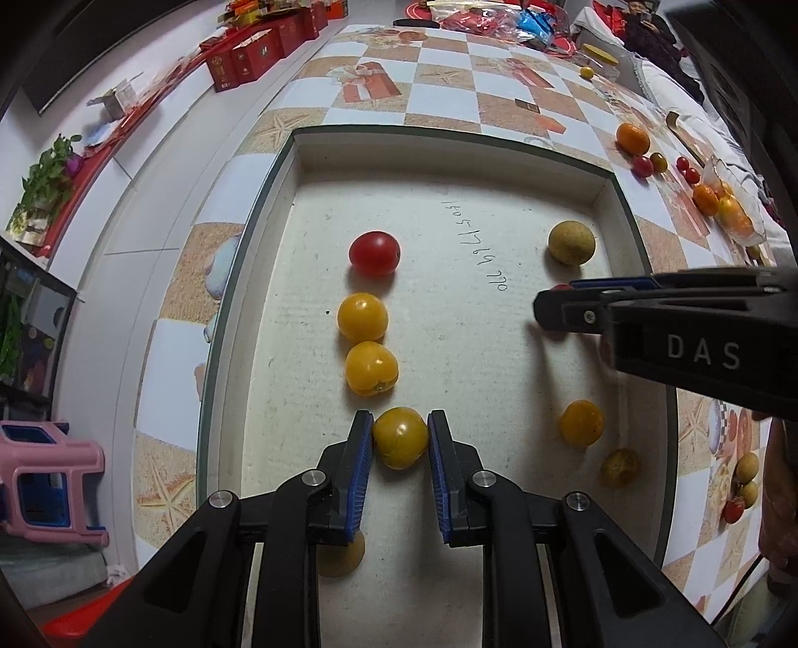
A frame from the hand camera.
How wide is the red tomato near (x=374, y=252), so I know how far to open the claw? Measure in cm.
2.4

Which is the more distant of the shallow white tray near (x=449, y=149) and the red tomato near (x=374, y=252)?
shallow white tray

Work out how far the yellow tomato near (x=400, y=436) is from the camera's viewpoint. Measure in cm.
10.8

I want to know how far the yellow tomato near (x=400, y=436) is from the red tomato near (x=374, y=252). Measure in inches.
3.1

